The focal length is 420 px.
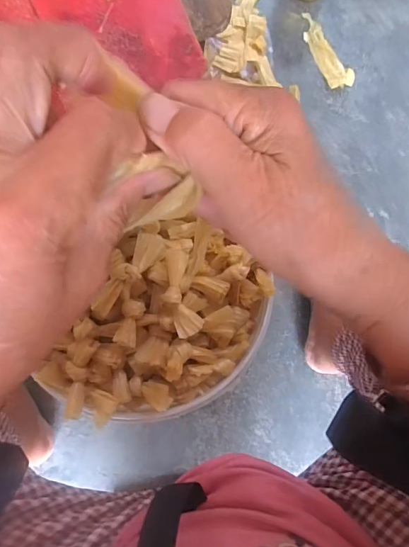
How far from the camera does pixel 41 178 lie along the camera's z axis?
12.3 centimetres

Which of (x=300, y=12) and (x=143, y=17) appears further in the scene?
(x=300, y=12)

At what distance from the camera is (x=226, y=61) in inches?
24.57

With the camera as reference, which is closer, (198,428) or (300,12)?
(198,428)

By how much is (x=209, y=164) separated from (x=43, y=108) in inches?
2.25

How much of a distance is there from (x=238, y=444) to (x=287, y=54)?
667 millimetres

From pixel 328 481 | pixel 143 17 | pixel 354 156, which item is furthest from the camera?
pixel 354 156

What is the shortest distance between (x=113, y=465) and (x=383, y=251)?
59.5cm

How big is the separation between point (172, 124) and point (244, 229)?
4.8cm

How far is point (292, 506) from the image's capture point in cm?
30.5

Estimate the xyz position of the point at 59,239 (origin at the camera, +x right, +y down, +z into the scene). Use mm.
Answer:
(-44, -10, 128)

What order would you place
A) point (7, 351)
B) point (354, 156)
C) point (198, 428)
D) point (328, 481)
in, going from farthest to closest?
point (354, 156) → point (198, 428) → point (328, 481) → point (7, 351)

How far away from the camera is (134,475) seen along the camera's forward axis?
633 mm

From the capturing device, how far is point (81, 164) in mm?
126

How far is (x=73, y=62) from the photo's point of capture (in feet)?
0.453

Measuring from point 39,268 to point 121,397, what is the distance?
0.915ft

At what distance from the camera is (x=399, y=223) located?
2.373 ft

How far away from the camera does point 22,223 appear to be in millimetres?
120

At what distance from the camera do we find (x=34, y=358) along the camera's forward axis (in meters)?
0.154

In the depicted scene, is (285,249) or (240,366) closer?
(285,249)

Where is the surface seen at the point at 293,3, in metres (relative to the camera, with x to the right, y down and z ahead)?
(0.161, -0.487, 0.757)

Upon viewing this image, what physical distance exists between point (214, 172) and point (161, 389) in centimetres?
26.8

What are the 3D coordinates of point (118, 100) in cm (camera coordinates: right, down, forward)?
(-3.3, -6.7, 16.2)
